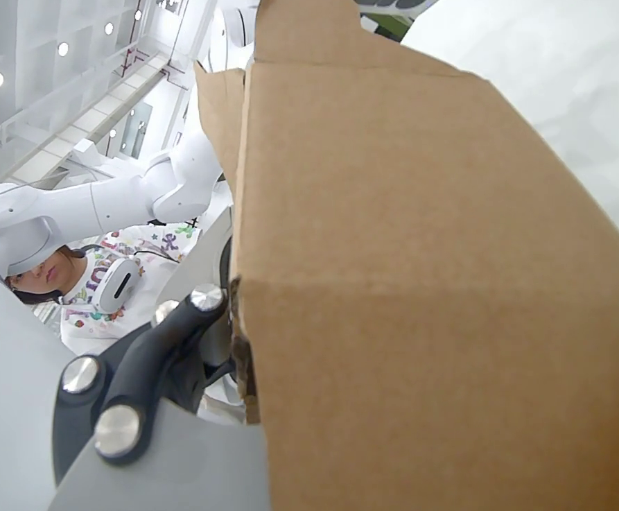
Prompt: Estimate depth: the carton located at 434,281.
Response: The carton located at 434,281 appears at a camera distance of 5.6 centimeters.

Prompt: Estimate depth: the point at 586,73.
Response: The point at 586,73 appears at a camera distance of 23.8 centimeters.

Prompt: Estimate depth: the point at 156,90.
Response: The point at 156,90 appears at a camera distance of 520.3 centimeters.

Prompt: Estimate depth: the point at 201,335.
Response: The point at 201,335 appears at a camera distance of 7.8 centimeters.

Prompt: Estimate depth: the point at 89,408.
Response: The point at 89,408 appears at a camera distance of 6.3 centimeters.

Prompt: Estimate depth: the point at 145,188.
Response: The point at 145,188 appears at a camera distance of 50.7 centimeters.

